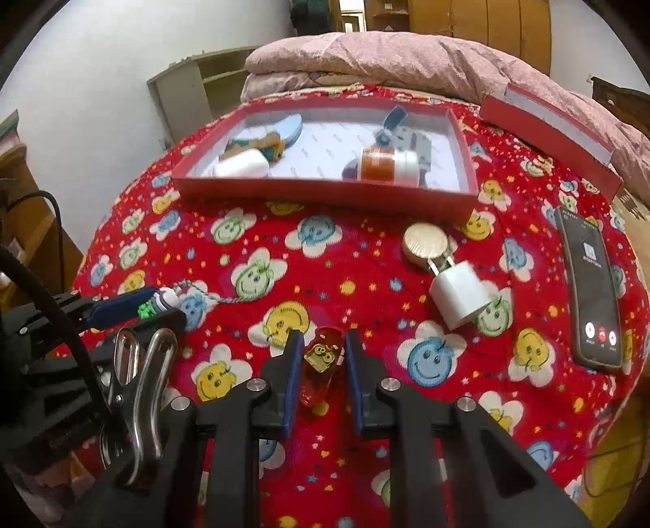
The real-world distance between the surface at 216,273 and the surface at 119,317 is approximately eight centimetres.
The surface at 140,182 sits twenty-eight centimetres from the camera.
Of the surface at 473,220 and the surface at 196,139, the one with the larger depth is the surface at 196,139.
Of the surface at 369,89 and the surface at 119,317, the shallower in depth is the surface at 119,317.
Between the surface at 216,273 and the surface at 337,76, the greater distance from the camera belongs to the surface at 337,76.
